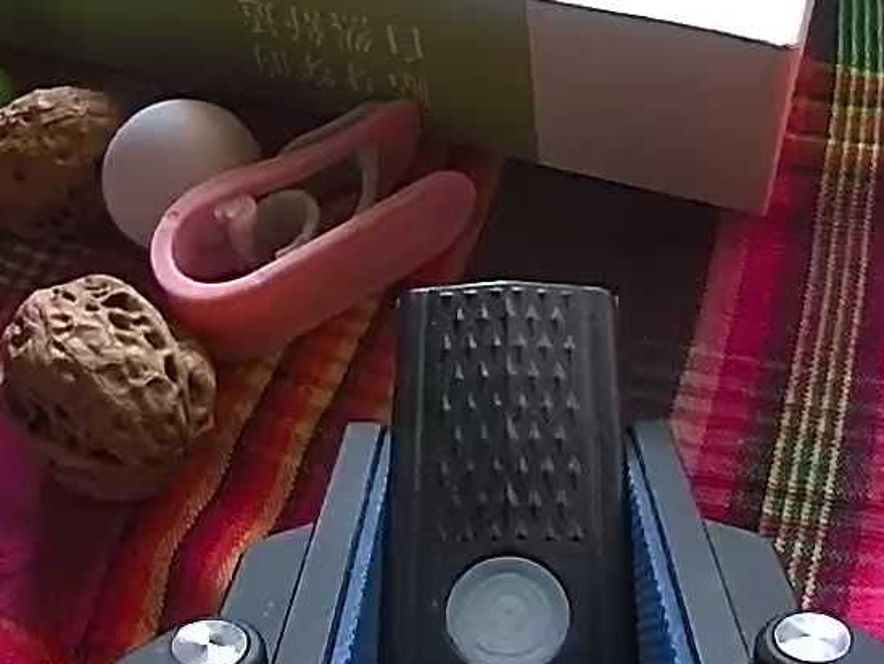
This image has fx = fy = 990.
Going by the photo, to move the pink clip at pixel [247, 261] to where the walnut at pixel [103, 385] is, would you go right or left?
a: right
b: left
b
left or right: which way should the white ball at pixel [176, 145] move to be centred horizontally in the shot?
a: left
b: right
b
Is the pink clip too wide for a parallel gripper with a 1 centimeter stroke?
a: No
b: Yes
b
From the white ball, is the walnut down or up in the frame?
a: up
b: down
b
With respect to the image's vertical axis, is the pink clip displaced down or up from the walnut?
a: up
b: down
a
